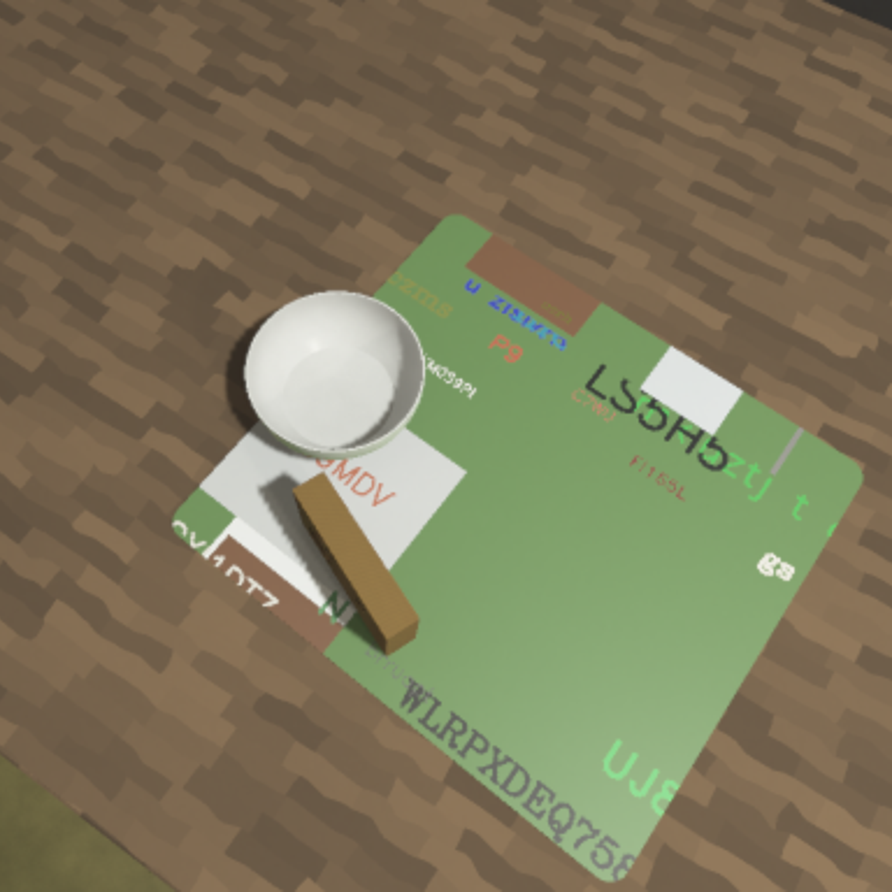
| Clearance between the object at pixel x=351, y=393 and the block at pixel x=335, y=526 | 19 millimeters |
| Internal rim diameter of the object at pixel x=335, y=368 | 109 millimeters |
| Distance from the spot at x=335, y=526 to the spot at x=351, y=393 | 124 millimeters |
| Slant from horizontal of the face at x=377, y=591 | 1° |
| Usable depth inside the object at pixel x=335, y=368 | 40 millimeters |
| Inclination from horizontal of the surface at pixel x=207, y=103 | 0° |
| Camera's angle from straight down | 22° |
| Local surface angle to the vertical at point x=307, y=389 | 90° |
